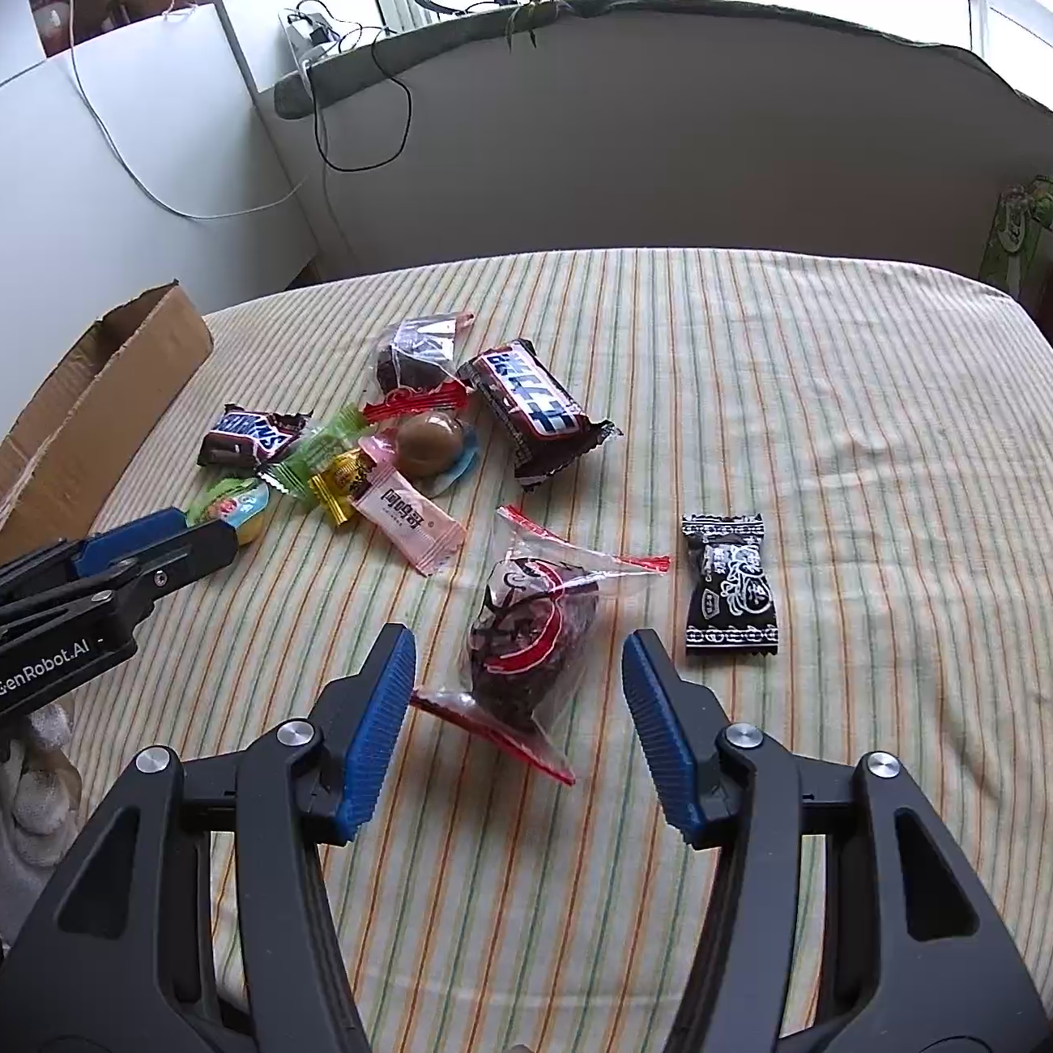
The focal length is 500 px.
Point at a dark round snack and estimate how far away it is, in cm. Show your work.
Position in the image: (535, 620)
Endpoints: (489, 711), (559, 563)
Size in pixels = sqrt((559 - 489)^2 + (711 - 563)^2) = 164 px
True size: about 4.1 cm
Depth = focal length * true size / size in pixels = 500 * 4.1 / 164 = 12.5 cm
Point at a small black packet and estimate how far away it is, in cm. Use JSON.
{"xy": [734, 612], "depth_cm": 13.7}
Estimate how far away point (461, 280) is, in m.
0.291
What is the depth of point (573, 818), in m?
0.119
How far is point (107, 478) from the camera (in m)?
0.249
